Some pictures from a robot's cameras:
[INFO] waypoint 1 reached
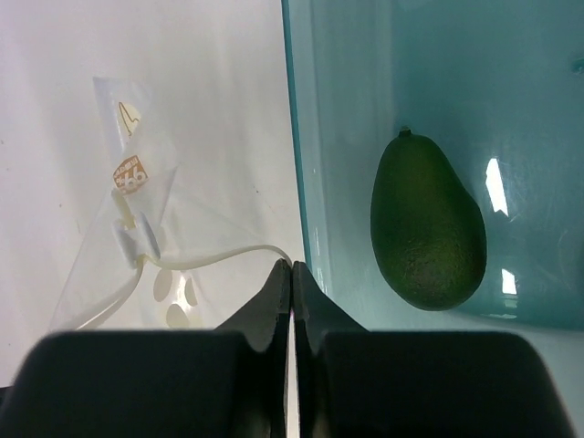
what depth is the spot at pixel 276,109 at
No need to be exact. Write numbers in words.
Two hundred fifty-six millimetres
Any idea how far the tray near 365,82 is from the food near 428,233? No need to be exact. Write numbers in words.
One hundred eight millimetres
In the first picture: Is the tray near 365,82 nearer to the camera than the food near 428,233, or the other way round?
The food
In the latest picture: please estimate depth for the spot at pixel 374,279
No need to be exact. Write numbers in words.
Two hundred fifty-seven millimetres
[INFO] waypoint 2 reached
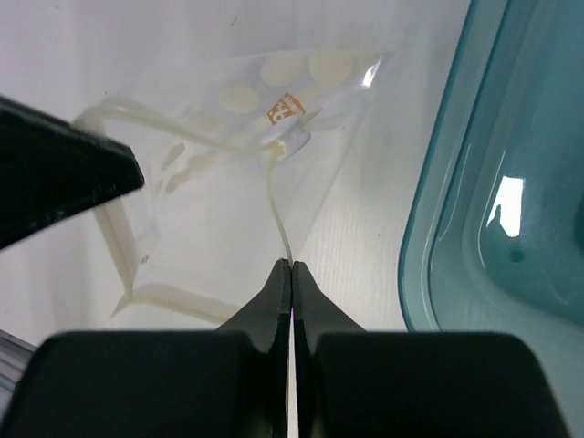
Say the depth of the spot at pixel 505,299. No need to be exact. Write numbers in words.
Two hundred thirty-one millimetres
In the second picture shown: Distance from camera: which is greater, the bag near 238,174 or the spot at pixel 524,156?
The bag near 238,174
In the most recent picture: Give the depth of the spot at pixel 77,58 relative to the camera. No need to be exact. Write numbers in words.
Three hundred sixty-three millimetres
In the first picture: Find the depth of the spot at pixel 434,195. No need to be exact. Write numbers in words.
One hundred seventy-seven millimetres
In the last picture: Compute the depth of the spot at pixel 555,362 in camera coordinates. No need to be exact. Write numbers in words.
Two hundred twenty-five millimetres
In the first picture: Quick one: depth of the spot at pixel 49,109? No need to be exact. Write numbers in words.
Three hundred fifty-seven millimetres
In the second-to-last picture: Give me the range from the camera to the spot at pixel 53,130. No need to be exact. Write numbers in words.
Three hundred sixty-two millimetres
